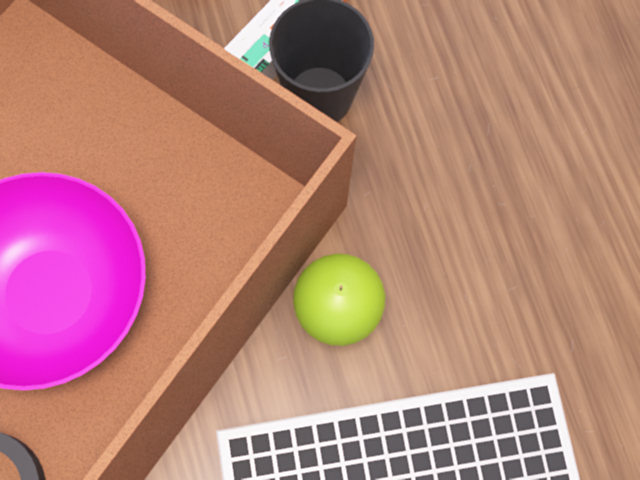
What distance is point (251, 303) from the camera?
0.762 m

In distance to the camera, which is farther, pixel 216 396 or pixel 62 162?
pixel 62 162

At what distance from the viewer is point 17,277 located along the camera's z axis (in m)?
0.859

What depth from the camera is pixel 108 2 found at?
0.800 metres

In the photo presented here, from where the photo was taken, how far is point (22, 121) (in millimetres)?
907

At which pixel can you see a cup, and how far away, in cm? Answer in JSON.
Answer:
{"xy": [322, 53], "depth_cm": 90.5}

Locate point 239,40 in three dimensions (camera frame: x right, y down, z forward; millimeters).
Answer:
(-76, -188, 894)

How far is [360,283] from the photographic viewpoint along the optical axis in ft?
2.612

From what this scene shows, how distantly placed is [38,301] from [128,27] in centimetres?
25.7

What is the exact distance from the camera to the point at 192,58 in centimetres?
78.7

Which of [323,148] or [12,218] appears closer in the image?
[323,148]

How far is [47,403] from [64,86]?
1.000 ft

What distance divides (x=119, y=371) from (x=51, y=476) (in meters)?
0.105

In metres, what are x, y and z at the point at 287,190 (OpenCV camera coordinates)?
(-0.031, -0.047, 0.891)

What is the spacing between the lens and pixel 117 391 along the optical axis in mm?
835

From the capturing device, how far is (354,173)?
0.900 metres

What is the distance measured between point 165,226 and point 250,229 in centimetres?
7.9

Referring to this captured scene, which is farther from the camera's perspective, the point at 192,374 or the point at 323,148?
the point at 323,148
